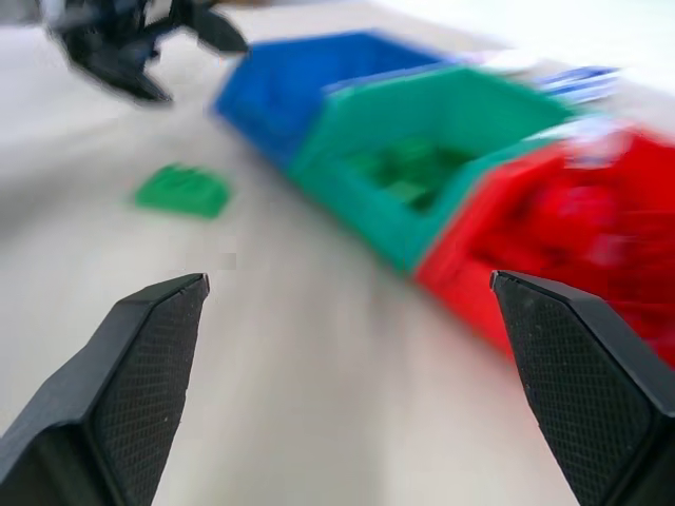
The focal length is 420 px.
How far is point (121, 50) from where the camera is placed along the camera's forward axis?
0.932 ft

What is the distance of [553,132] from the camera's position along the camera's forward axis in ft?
0.816

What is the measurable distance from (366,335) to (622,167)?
0.667ft

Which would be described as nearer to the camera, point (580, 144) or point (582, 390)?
point (582, 390)

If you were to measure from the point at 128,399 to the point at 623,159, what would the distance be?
1.019ft

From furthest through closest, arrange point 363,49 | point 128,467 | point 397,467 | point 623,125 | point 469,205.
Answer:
point 363,49
point 623,125
point 469,205
point 397,467
point 128,467

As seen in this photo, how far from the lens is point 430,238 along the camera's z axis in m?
0.217

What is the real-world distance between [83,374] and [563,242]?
21.7 cm

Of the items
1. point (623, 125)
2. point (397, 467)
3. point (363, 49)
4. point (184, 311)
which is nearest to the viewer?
point (184, 311)

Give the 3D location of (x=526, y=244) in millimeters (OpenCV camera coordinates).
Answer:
(102, -4, 217)

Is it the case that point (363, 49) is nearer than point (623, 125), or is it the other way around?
point (623, 125)

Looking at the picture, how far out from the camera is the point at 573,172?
0.779 ft

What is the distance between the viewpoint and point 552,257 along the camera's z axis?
0.214 meters

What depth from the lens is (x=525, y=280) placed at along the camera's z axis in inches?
3.54

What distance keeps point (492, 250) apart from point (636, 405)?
0.534 feet

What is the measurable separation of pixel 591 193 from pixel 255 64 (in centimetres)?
26.2

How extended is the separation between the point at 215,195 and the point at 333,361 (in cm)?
14.7

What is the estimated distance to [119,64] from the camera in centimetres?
27.8

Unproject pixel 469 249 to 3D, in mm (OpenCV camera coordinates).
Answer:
(70, -1, 211)

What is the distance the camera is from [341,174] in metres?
0.258

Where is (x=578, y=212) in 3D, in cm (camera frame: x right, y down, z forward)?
(12.3, -2.0, 20.7)

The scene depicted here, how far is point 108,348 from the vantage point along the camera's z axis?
0.064 m

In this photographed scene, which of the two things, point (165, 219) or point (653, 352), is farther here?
point (165, 219)
